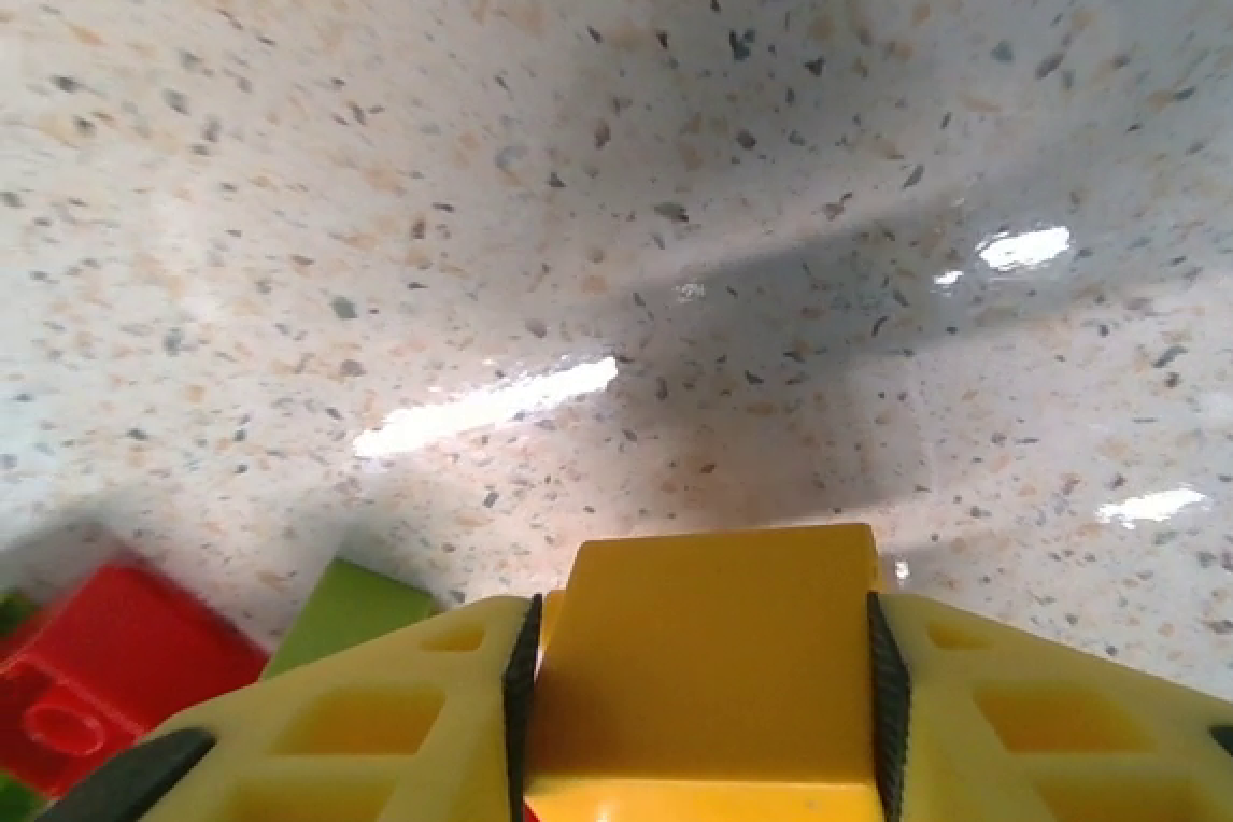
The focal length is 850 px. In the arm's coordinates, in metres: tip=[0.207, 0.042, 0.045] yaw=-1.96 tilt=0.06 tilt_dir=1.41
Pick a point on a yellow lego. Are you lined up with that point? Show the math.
Yellow lego: pixel (700, 655)
Spot straight below the gripper: (704, 639)
Gap right in the image ≈ -0.001 m
Gap up in the image ≈ 0.004 m
Image right, in the arm's axes = (cos(yaw), sin(yaw)) = (cos(-1.96), sin(-1.96)) = (-0.379, -0.925)
Image up, in the arm's axes = (-sin(yaw), cos(yaw)) = (0.925, -0.379)
Move = gap right × image right + gap up × image up = -0.001 × (-0.379, -0.925) + 0.004 × (0.925, -0.379) = (0.004, -0.001) m
Target = tip + move = (0.207, 0.042) + (0.004, -0.001) = (0.211, 0.041) m
Distance to move = √(0.004² + (-0.001)²) = 0.004 m
Lined up (within 0.02 m)? 0.004 < 0.02, so yes
